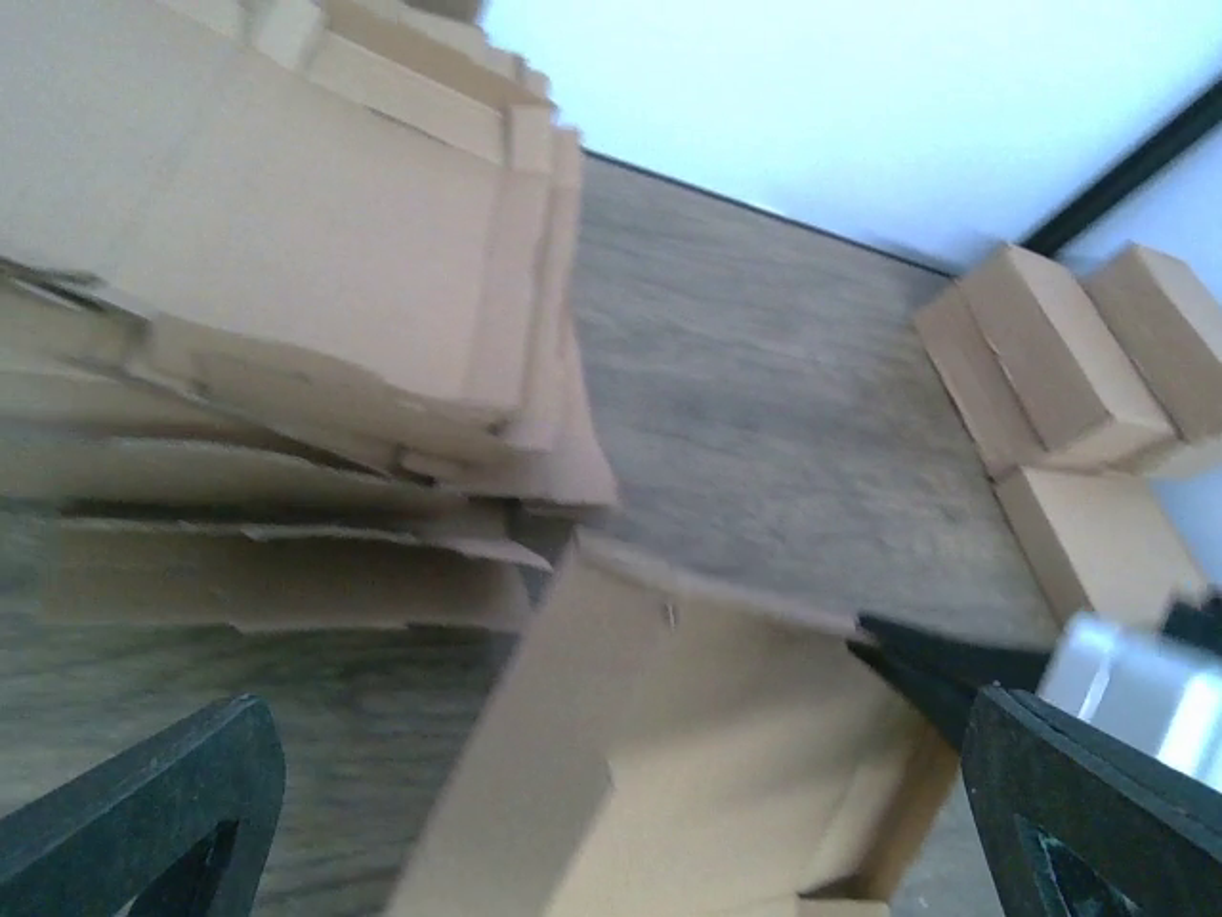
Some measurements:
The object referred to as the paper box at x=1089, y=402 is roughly 20.3 centimeters long.
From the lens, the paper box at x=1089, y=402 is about 56.8 centimeters away.
